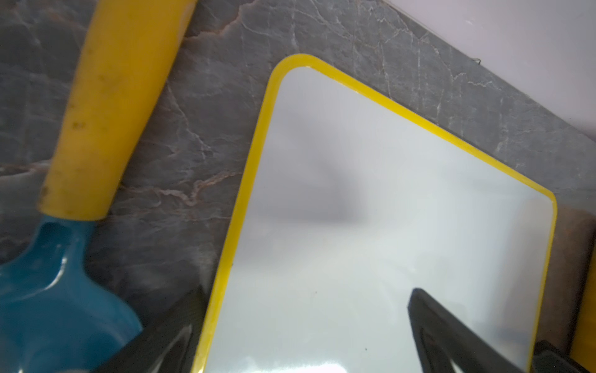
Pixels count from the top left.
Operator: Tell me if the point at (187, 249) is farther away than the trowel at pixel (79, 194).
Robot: yes
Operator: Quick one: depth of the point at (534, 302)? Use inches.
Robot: Maybe 7.9 in.
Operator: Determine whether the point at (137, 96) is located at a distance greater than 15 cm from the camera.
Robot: no
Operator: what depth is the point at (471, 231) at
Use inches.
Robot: Roughly 6.3 in from the viewpoint.
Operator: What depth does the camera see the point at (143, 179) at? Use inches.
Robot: Estimated at 3.4 in.
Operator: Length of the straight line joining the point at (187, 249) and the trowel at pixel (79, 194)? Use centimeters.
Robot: roughly 4.1 cm
